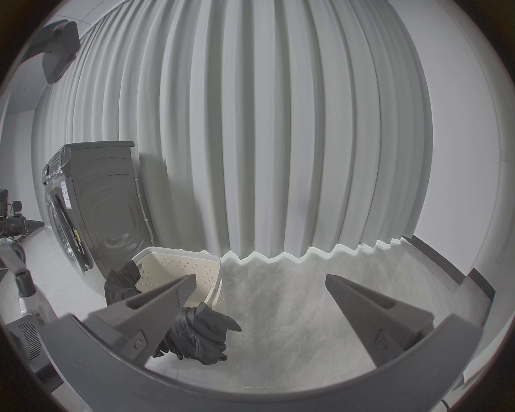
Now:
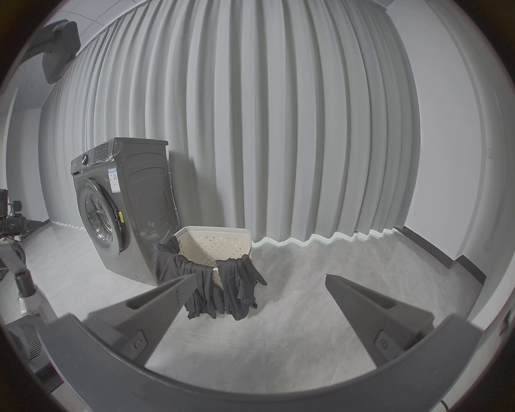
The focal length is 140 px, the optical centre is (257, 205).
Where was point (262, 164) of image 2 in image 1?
[245, 165]
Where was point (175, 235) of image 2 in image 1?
[134, 258]
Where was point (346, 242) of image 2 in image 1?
[349, 256]
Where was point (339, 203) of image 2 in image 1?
[342, 213]
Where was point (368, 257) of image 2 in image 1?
[374, 276]
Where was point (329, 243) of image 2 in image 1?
[329, 258]
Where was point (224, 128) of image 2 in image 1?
[198, 123]
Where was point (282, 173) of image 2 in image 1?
[271, 177]
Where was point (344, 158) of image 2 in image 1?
[349, 157]
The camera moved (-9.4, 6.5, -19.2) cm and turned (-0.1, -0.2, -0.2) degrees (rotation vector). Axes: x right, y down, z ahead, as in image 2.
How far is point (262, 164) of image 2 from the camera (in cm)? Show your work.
Same point in image 1: (245, 165)
Lens distortion: small
Corrected for the turn = (245, 165) rotated by (0.1, 0.2, 0.2) degrees = (246, 165)
Disparity in x = 246 - 262 = -16 px
Pixels from centre = 246 - 257 = -11 px
Depth = (focal length * move right - pixels from centre * move ahead) / disparity = (140 * (-9.4) - (-11) * (-19.2)) / (-16) = (-1316 - 211.2) / (-16) = -1527.2 / (-16) = 95.5 cm
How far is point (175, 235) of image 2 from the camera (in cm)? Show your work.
Same point in image 1: (134, 258)
Lens distortion: too large to triangulate
Depth ≈ 62.4 cm
